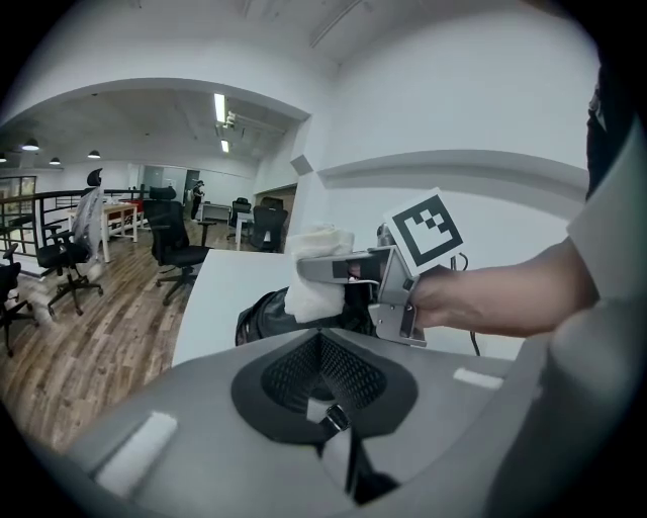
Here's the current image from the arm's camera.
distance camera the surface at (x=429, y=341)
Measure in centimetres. The surface at (x=429, y=341) sits 38.2 centimetres from the camera.
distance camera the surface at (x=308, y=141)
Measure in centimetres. The surface at (x=308, y=141) sits 137.8 centimetres from the camera.
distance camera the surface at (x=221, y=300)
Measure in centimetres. The surface at (x=221, y=300) sits 36.9 centimetres from the camera.
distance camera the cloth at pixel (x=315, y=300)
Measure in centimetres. The cloth at pixel (x=315, y=300) sits 20.4 centimetres from the camera.
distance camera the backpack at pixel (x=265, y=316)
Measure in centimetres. The backpack at pixel (x=265, y=316) sits 30.8 centimetres from the camera.
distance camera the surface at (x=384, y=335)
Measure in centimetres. The surface at (x=384, y=335) sits 15.6 centimetres from the camera.
